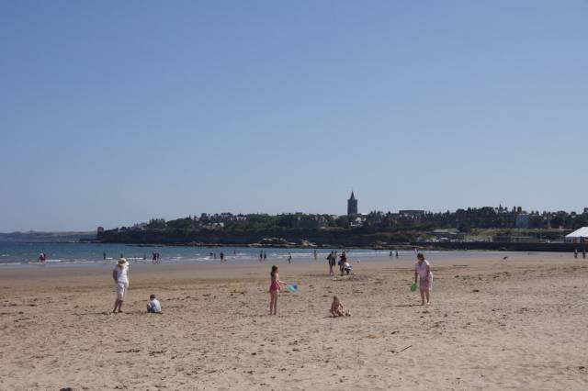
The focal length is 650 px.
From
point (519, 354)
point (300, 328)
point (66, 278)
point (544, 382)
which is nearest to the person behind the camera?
point (544, 382)

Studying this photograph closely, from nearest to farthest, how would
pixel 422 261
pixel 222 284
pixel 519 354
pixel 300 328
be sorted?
pixel 519 354 → pixel 300 328 → pixel 422 261 → pixel 222 284

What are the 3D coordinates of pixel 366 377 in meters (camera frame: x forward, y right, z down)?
(8.05, 0.90, 2.27)

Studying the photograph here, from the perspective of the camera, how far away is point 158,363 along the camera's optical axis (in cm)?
930

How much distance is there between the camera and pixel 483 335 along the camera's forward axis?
10562mm

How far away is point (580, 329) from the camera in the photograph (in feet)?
35.8

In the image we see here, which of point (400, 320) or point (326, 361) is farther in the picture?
point (400, 320)

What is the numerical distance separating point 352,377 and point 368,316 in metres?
5.71

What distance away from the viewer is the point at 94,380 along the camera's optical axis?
328 inches

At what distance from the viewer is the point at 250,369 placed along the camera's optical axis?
8703 mm

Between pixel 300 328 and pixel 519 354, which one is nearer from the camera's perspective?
pixel 519 354

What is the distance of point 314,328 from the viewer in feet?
39.8

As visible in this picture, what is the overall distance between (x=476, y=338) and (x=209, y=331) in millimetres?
4812

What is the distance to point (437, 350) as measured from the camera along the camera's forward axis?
9.48m

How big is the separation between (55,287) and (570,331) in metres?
22.7

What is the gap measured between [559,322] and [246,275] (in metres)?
27.2

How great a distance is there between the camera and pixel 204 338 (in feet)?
37.2

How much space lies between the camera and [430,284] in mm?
15938

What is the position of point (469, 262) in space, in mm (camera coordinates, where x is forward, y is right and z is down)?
(59281, 16045, 6106)

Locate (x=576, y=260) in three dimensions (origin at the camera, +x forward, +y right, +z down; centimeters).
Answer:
(5775, 2523, 578)

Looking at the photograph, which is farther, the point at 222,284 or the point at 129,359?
the point at 222,284

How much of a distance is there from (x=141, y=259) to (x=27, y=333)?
65690 millimetres

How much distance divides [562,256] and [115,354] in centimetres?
7620
